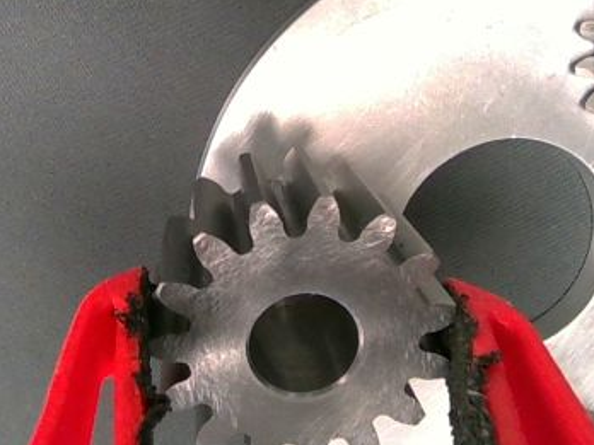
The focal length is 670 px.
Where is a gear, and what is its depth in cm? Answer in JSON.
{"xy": [321, 300], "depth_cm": 9.6}
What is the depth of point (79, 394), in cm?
7.7
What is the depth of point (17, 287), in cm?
14.3
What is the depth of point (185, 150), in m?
0.14
